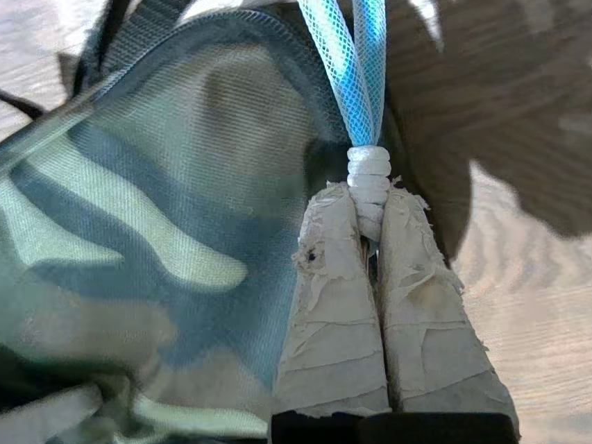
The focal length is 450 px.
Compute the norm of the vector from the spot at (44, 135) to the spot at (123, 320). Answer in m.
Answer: 0.083 m
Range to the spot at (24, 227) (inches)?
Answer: 7.1 in
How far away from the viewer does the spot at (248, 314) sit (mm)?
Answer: 166 mm
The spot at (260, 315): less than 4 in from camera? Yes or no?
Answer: no
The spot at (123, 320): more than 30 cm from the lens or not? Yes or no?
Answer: no
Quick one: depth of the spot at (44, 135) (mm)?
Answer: 154 mm
